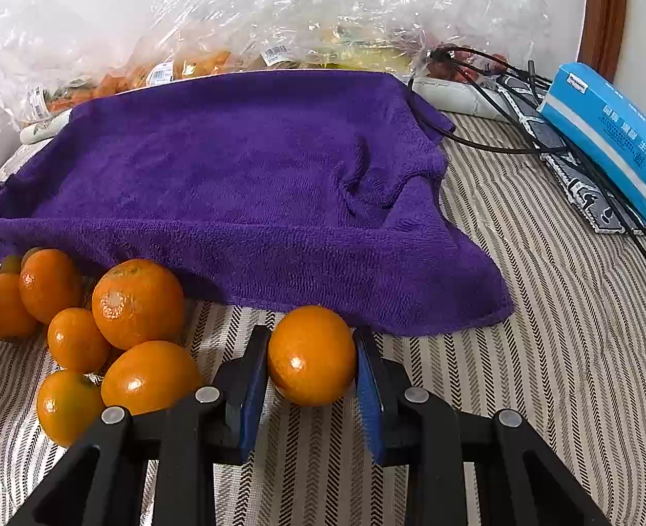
1. Where along the depth axis is the towel located at x=229, y=194, counting from the camera (cm)? Tell me briefly.
The depth of the towel located at x=229, y=194 is 18.2 cm.
2. Report the point-to-point distance between pixel x=388, y=375 and the towel located at x=229, y=194. Measure in cm. Tell me briefly.
As the crow flies, pixel x=388, y=375 to the towel located at x=229, y=194 is 14.2 cm.
3. Identify whichever of pixel x=425, y=429 and pixel x=388, y=375 lies farther from the camera. Tell me briefly.
When pixel x=425, y=429 and pixel x=388, y=375 are compared by camera distance, the farther is pixel x=388, y=375.
